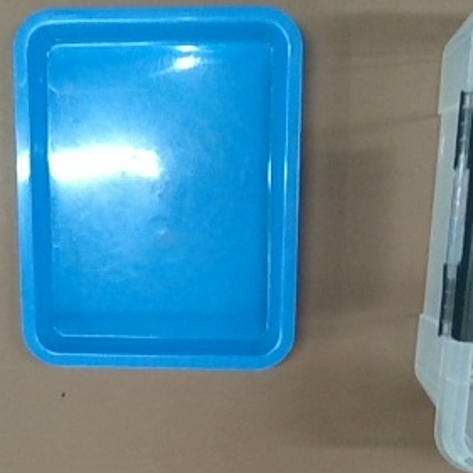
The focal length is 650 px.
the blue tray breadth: 26.4cm.
